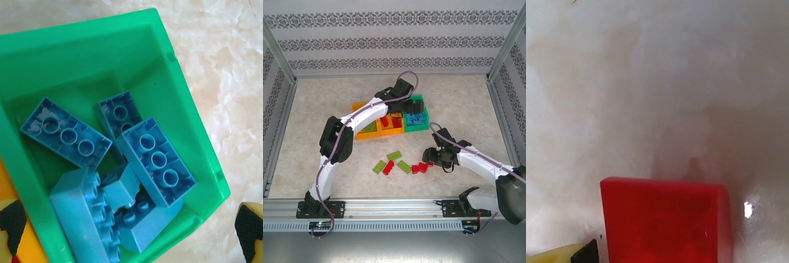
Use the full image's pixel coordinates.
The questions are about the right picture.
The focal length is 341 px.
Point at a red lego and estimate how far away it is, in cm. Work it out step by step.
Location: (665, 259)
Edges: (609, 257), (731, 257)
Apparent size = 731 - 609 = 122 px
True size ≈ 3.7 cm
Distance = focal length · true size / apparent size = 341 · 3.7 / 122 = 10.3 cm
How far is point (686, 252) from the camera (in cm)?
9.4
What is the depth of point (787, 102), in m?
0.10
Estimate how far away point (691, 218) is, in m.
0.09
